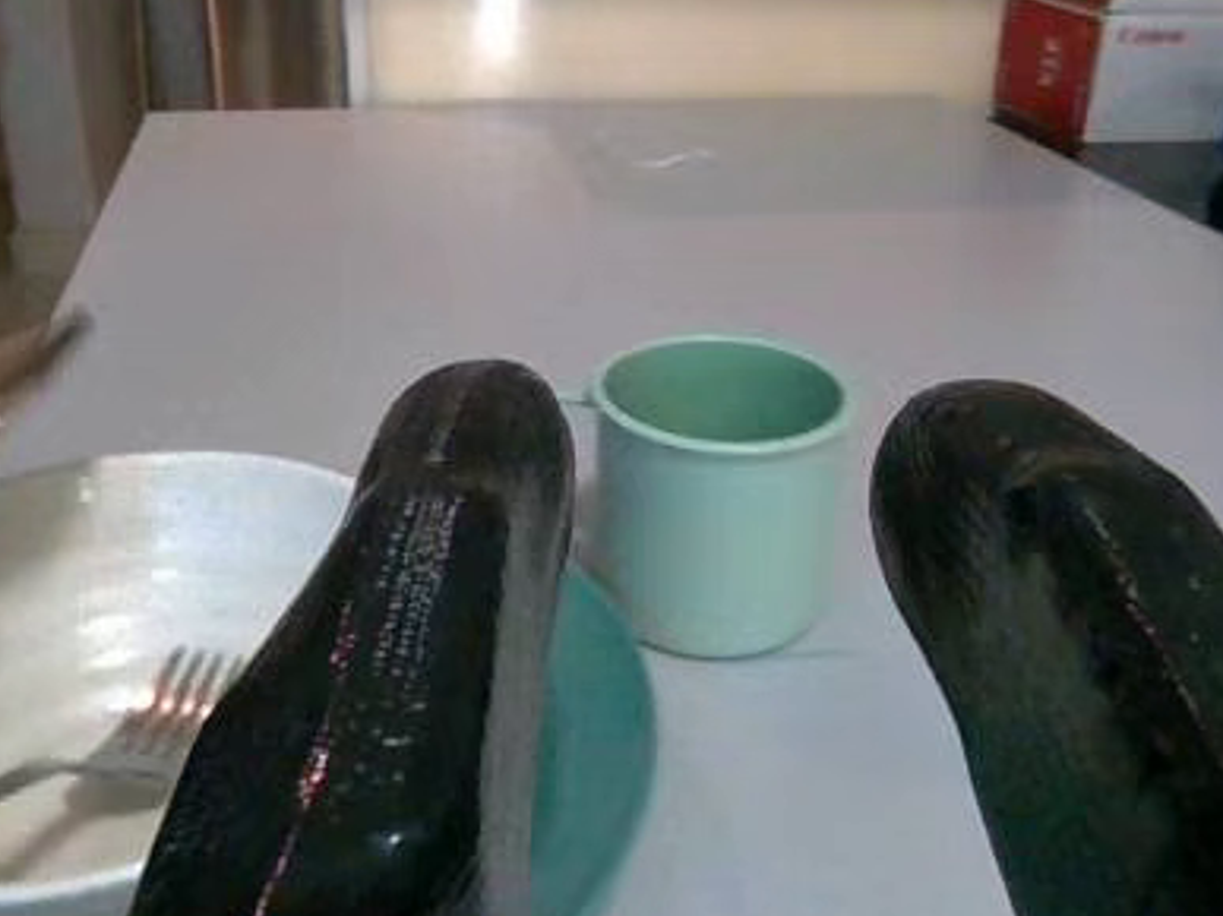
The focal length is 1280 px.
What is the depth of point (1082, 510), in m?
0.074
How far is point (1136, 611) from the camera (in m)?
0.067
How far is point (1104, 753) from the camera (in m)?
0.066
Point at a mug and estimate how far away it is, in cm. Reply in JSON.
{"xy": [715, 484], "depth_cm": 35.0}
